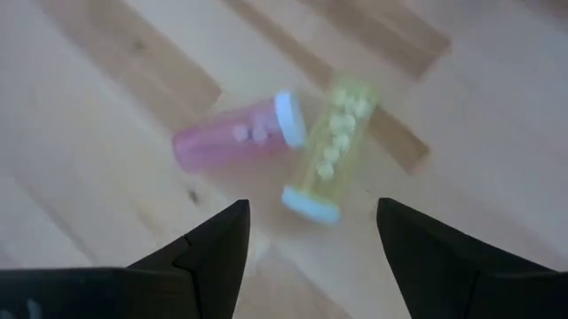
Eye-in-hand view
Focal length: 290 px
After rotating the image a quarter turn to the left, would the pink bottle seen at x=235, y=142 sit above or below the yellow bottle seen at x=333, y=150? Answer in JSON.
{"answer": "below"}
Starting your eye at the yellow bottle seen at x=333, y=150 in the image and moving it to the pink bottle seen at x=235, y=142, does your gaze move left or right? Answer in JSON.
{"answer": "left"}
